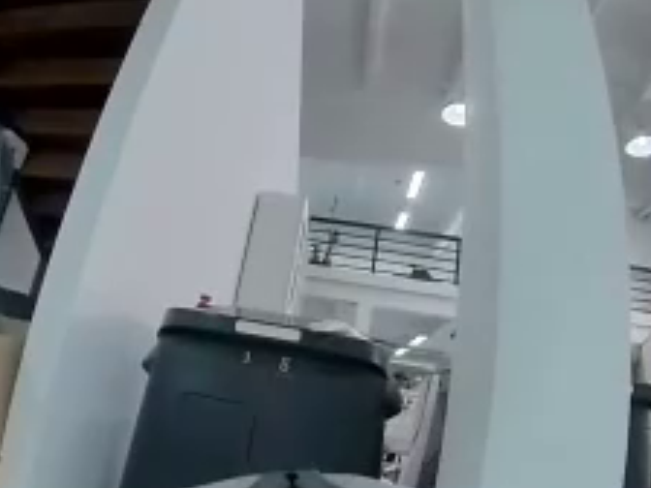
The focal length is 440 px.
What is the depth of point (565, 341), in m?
0.533
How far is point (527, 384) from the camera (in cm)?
52.2
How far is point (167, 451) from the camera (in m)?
0.838
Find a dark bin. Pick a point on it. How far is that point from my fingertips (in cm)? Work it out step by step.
Where the fingertips would meet: at (312, 457), depth ≈ 11.0 cm
Dark bin: at (242, 408), depth ≈ 85.3 cm
Forward = object depth - fingertip depth = 85.3 - 11.0 = 74.3 cm
Right of the fingertips ≈ -8.7 cm
Down from the fingertips ≈ 25.4 cm
Distance = √(forward² + right² + down²) = √(74.3² + (-8.7)² + 25.4²) = 79.0 cm
